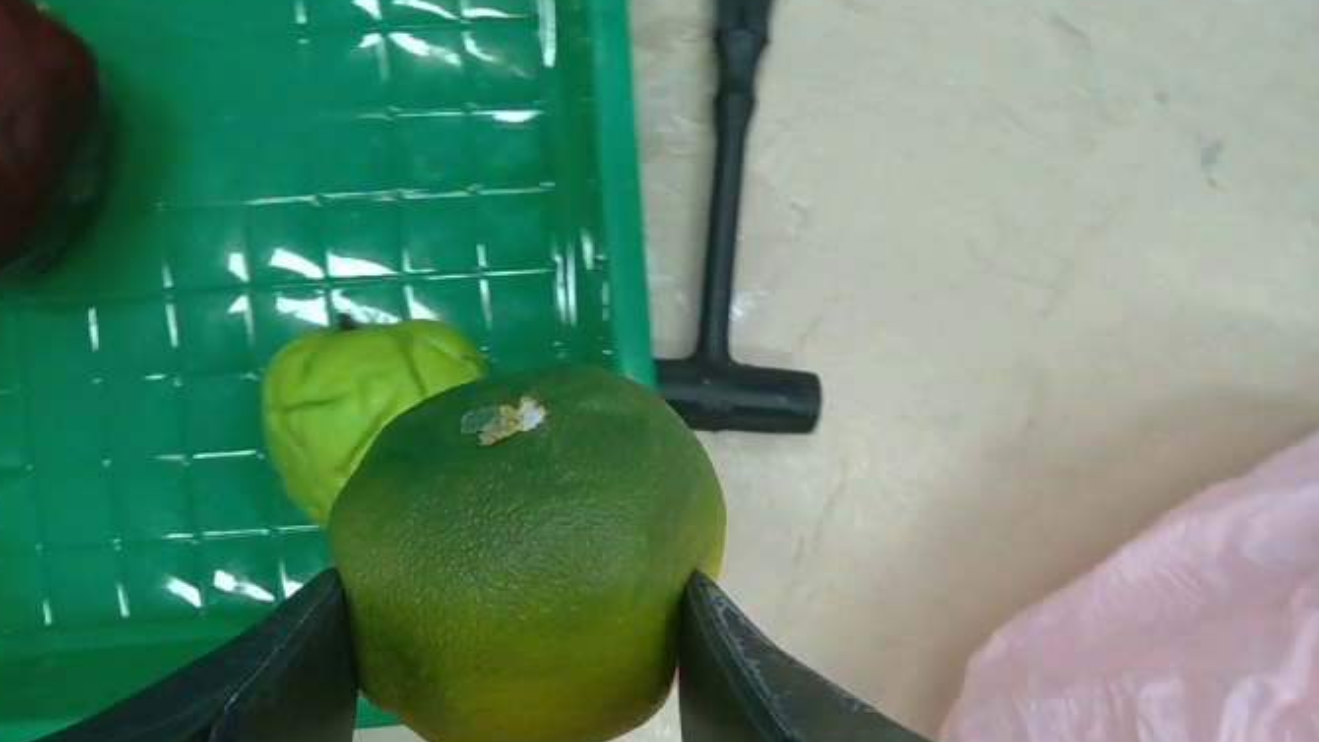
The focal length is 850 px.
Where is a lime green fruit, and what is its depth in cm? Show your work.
Position in the image: (349, 372)
Opposite edges: (273, 465), (425, 322)
Size in the image = sqrt((425 - 273)**2 + (465 - 322)**2) = 209 px
True size ~ 6.0 cm
Depth = focal length * true size / size in the image = 850 * 6.0 / 209 = 24.4 cm
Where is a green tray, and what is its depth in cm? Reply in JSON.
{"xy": [12, 520], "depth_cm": 27.9}
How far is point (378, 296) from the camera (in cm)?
28.2
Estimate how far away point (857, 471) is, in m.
0.301
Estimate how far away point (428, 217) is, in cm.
28.2
